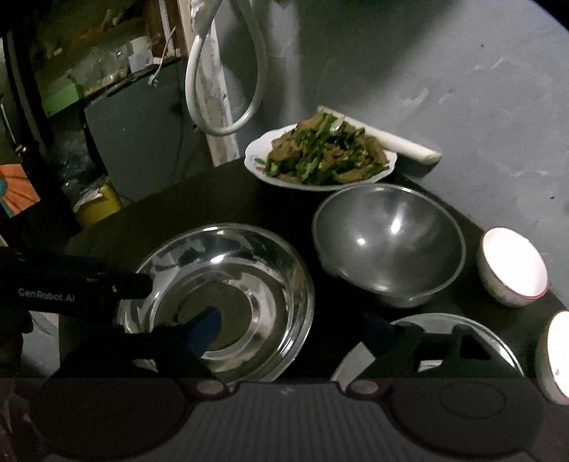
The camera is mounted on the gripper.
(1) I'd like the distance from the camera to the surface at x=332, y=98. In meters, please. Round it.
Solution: 0.38 meters
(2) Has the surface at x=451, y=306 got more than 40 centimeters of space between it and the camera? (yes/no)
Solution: no
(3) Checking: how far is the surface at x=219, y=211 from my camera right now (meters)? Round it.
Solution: 0.31 meters
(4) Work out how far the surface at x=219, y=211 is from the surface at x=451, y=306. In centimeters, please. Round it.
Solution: 27 centimeters
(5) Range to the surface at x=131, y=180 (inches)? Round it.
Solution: 33 inches
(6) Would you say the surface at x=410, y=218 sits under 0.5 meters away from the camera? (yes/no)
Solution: yes
